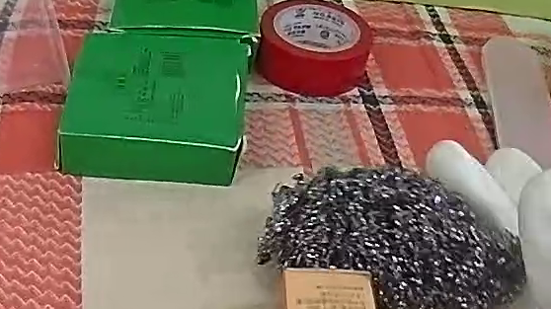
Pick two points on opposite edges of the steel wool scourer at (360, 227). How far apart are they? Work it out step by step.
Physical size ≈ 7.5 cm
Edges: (276, 189), (515, 297)
Apparent size = √((515 − 276)² + (297 − 189)²) = 262 px
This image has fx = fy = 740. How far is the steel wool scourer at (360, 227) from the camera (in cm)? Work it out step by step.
Distance from the camera = focal length × physical size ÷ apparent size = 740 × 7.5 ÷ 262 = 21.2 cm
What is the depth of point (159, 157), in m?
0.233
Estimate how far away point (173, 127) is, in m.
0.233
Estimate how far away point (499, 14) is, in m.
0.369
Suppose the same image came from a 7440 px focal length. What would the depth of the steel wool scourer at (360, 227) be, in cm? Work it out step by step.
Distance from the camera = focal length × physical size ÷ apparent size = 7440 × 7.5 ÷ 262 = 213.0 cm
